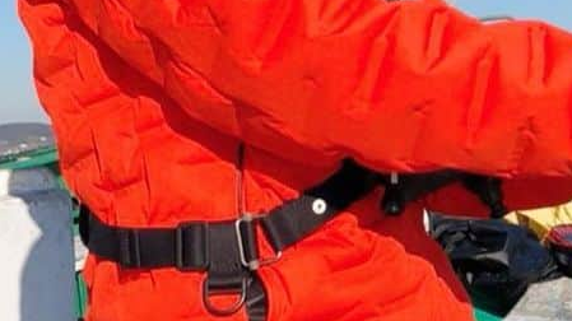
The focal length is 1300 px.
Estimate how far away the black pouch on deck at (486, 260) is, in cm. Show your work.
Edges: (436, 216), (499, 317)
Actual span: about 34.4 cm
Span in pixels = sqrt((499 - 436)^2 + (317 - 216)^2) = 119 px
Distance from the camera = focal length * actual span / span in pixels = 1300 * 34.4 / 119 = 375.8 cm
